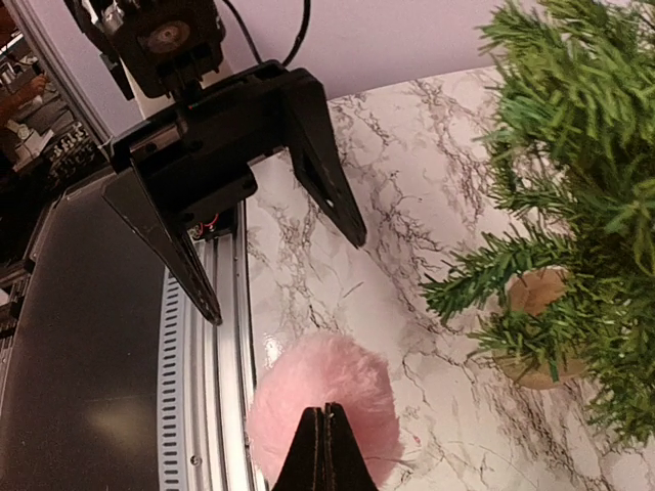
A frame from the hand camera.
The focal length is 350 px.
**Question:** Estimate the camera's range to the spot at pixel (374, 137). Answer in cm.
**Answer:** 54.2 centimeters

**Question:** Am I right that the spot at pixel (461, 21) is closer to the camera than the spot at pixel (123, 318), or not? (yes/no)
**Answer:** no

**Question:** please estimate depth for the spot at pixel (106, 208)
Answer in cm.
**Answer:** 61.6 centimeters

